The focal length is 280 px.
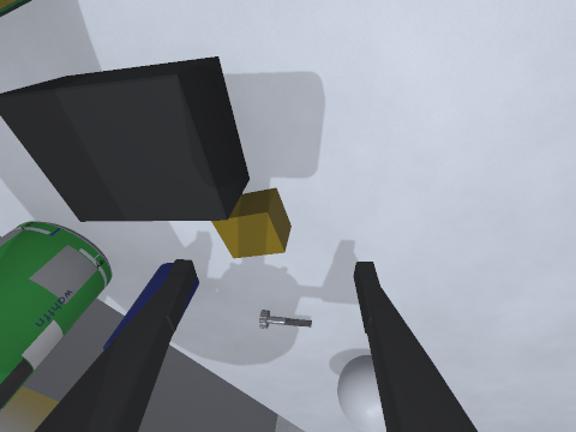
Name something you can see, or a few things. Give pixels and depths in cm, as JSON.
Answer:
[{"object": "box", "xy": [135, 141], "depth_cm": 10.8}, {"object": "ball", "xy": [361, 395], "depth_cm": 21.0}, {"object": "bolt", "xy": [280, 319], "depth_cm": 22.3}, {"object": "block", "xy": [256, 226], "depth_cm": 14.5}]

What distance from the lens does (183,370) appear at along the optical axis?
2185 mm

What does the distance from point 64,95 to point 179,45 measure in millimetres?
49

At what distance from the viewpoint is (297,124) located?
0.432 feet

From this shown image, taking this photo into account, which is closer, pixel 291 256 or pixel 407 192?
pixel 407 192

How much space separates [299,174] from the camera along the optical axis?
14.8 cm

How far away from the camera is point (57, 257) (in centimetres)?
19.1

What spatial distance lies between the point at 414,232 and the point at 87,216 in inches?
6.82

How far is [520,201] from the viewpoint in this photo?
5.33 inches

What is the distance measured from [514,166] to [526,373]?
21.0 cm

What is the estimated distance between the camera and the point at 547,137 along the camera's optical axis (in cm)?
11.6

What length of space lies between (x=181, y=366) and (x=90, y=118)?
2.468 m

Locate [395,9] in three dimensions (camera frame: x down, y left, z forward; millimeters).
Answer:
(-75, -40, 99)

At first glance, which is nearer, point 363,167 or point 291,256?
point 363,167

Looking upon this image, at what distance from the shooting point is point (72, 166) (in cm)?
12.1

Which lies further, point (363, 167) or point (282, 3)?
point (363, 167)

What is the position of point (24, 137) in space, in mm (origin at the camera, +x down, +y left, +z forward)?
(-32, 106, 116)

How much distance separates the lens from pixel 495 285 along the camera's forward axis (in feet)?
0.565
